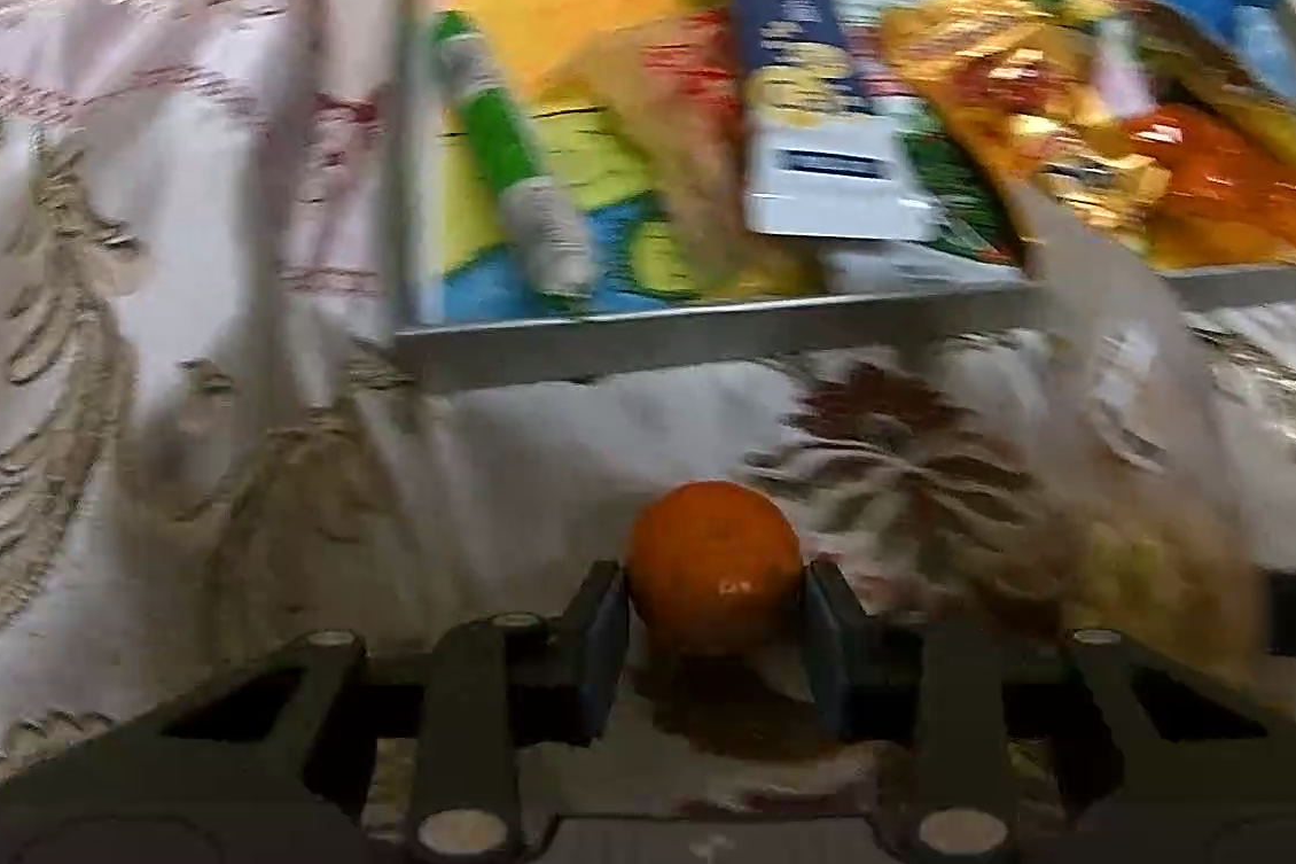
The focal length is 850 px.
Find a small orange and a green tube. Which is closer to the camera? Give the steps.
Small orange: pixel (713, 581), depth ≈ 14.3 cm
Green tube: pixel (502, 155), depth ≈ 20.8 cm
Comparison: 14.3 < 20.8
Answer: small orange
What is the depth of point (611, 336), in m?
0.199
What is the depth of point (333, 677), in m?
0.083
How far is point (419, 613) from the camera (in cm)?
17.2
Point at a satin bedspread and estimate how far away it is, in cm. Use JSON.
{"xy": [77, 270], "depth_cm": 14.4}
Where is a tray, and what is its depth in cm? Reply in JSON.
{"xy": [708, 344], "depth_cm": 21.1}
